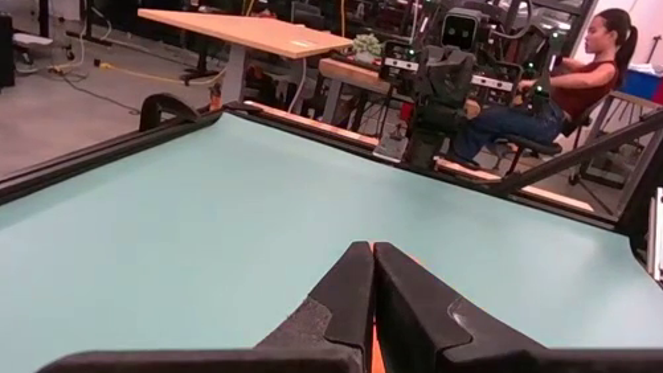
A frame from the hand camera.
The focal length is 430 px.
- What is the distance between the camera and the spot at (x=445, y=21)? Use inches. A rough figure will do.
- 23 inches.
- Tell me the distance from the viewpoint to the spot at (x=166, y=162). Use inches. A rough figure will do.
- 24 inches.
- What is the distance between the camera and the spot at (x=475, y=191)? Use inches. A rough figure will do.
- 30 inches.
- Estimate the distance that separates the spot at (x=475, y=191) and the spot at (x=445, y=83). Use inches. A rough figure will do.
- 11 inches.
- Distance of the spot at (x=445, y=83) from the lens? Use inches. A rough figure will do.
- 22 inches.
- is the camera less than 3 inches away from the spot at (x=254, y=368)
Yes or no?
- Yes.
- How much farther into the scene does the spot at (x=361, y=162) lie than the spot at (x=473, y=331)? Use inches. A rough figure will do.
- 29 inches.
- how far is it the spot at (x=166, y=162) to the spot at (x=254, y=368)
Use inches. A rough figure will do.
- 24 inches.
